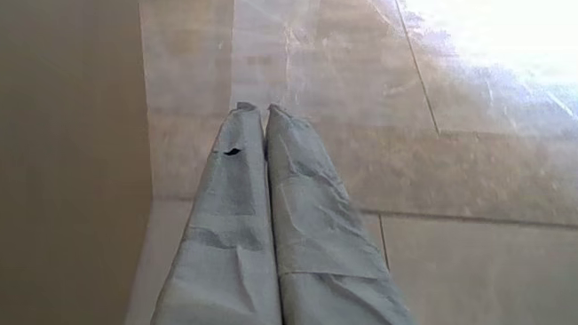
Query: what is distance of the spot at pixel x=470, y=38 to the camera
(in inches)
Result: about 64 inches
Query: How far is the spot at pixel x=409, y=194 from where the picture was taken in inches?
Result: about 45 inches
Query: What's the depth to the spot at pixel x=330, y=56 in inches?
Result: about 59 inches
Query: Find the distance between the spot at pixel x=43, y=247 and the camera. (in inches)
Result: about 19 inches
Query: Please determine how far apart the spot at pixel x=429, y=194 and the spot at pixel x=330, y=56 are. (in inches)
Result: about 20 inches
Query: Can you measure the spot at pixel x=409, y=194 to the spot at pixel x=43, y=247 in inches?
Result: about 31 inches
Query: Say whether the spot at pixel x=429, y=194 sits closer to the lens than the spot at pixel x=58, y=193 does. (yes/no)
Result: no
